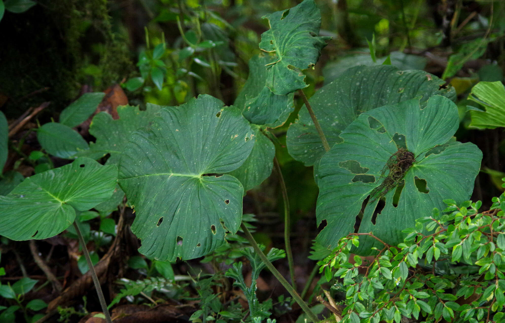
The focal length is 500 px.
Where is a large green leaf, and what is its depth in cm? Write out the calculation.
Position in the image: (356, 103)
Edges: (286, 139), (427, 72)
Apparent size = √((427 - 286)² + (139 - 72)²) = 156 px
Physical size ≈ 37.1 cm
Distance = focal length × physical size / apparent size = 500 × 37.1 / 156 = 118.9 cm
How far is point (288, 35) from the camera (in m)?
1.075
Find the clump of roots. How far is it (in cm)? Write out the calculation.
Position in the image: (394, 172)
Edges: (372, 201), (408, 151)
Apparent size = √((408 - 372)² + (201 - 151)²) = 62 px
Physical size ≈ 12.3 cm
Distance = focal length × physical size / apparent size = 500 × 12.3 / 62 = 99.2 cm
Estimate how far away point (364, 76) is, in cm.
120.8
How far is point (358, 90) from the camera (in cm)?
120.6
